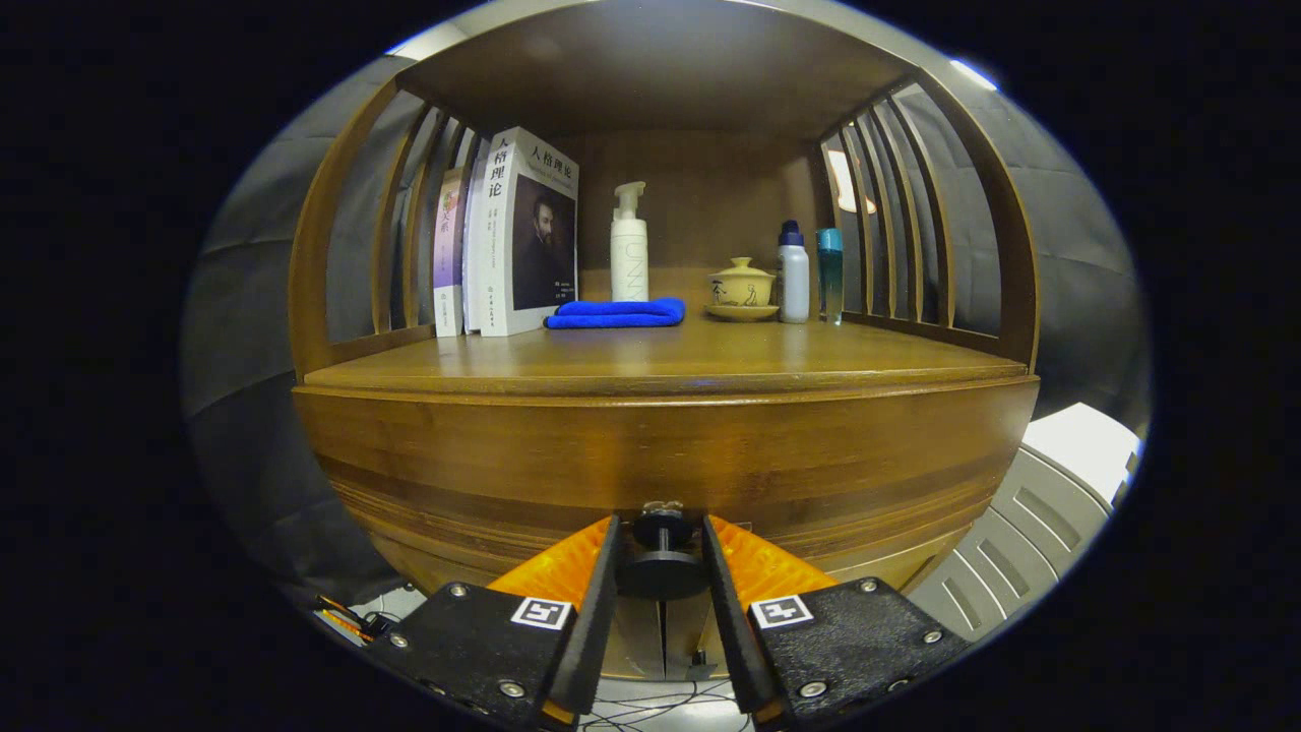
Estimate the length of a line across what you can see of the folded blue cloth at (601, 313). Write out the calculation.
Actual span: about 14.0 cm
Opposite edges: (551, 315), (685, 311)
Span in the image = sqrt((685 - 551)^2 + (315 - 311)^2) = 134 px
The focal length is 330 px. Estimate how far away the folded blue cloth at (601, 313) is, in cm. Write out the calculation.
Depth = focal length * actual span / span in the image = 330 * 14.0 / 134 = 34.5 cm
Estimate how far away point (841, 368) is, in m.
0.133
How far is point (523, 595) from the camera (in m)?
0.070
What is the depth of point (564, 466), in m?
0.131
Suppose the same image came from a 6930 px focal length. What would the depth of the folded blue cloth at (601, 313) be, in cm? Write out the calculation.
Depth = focal length * actual span / span in the image = 6930 * 14.0 / 134 = 724.0 cm
